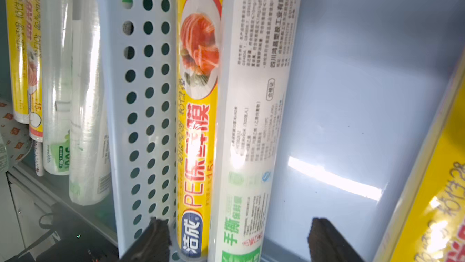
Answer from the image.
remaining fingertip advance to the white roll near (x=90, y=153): 15.1 centimetres
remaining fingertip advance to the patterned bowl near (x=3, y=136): 21.7 centimetres
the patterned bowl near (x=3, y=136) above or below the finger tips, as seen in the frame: Above
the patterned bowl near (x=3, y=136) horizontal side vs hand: Left
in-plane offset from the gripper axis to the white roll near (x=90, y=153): Left by 16.4 centimetres, down by 7.8 centimetres
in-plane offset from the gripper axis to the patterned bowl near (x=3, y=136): Left by 33.5 centimetres, down by 10.2 centimetres
